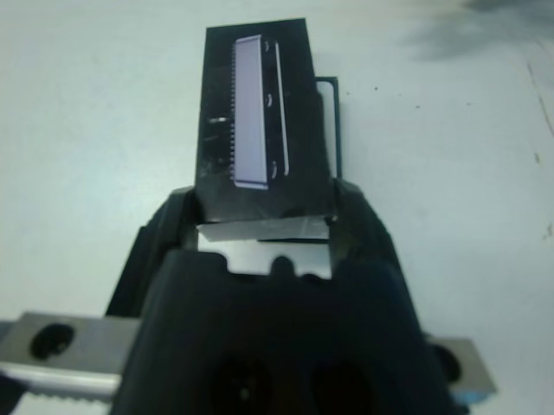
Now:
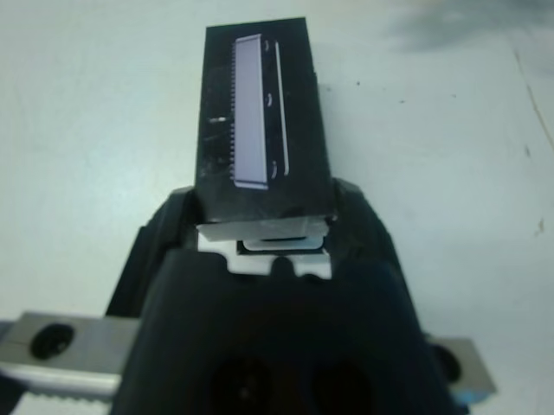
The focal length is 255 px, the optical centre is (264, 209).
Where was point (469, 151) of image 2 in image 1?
[479, 157]
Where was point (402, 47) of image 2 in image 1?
[416, 57]
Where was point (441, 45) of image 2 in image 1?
[455, 55]
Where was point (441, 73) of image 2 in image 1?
[454, 82]
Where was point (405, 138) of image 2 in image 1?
[416, 143]
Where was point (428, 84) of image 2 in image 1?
[441, 92]
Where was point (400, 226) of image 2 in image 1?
[408, 226]
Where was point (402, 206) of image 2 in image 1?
[411, 207]
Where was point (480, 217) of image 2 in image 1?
[488, 221]
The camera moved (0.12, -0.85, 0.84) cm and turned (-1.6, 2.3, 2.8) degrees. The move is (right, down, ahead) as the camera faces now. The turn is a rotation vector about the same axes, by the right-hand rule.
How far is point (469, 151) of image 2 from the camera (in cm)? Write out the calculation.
Same point in image 1: (479, 157)
Lens distortion: small
Without the rotation = (479, 157) rotated by (1.6, -2.3, -2.8) degrees = (461, 141)
Shift in y = 141 - 151 = -10 px
Pixels from centre = 141 - 209 = -68 px
Depth = (focal length · move down - pixels from centre · move ahead) / shift = (255 · (-0.85) - (-68) · 0.84) / (-10) = (-216.75 - (-57.12)) / (-10) = -159.63 / (-10) = 16.0 cm
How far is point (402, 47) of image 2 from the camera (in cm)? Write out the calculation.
Same point in image 1: (416, 57)
Lens distortion: small
Without the rotation = (416, 57) rotated by (1.6, -2.3, -2.8) degrees = (397, 44)
Shift in x = 397 - 402 = -5 px, too small to triangulate
Estimated depth ≈ 18.3 cm
